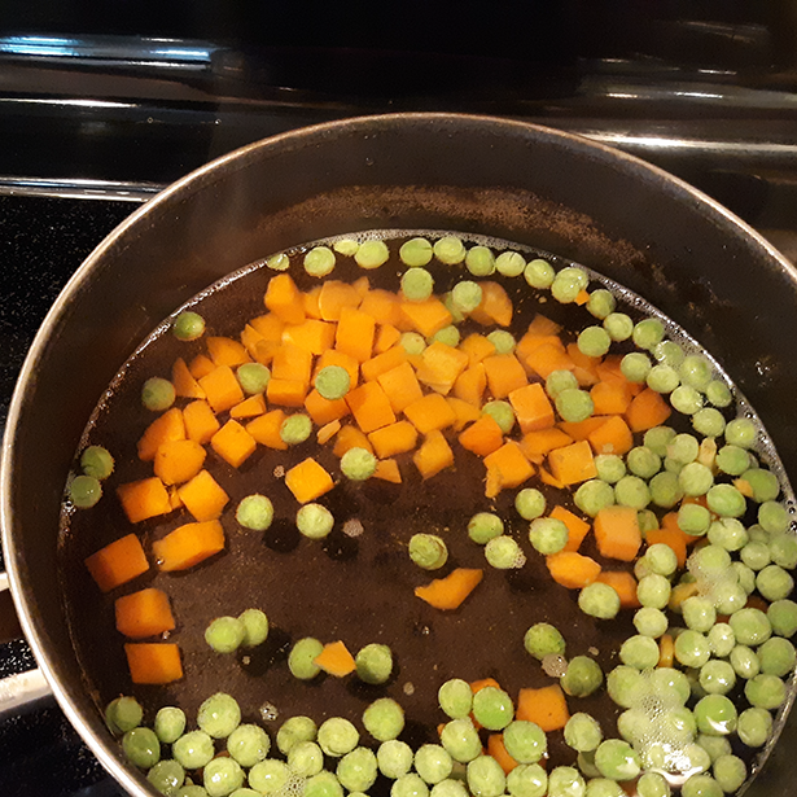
Roughly how long would you say the diced carrot at (450, 589) is? Reply in plain English.
It measures roughly 0.016 m.
depth from camera for the diced carrot at (450, 589)
Reply in plain English.
That's 0.304 m.
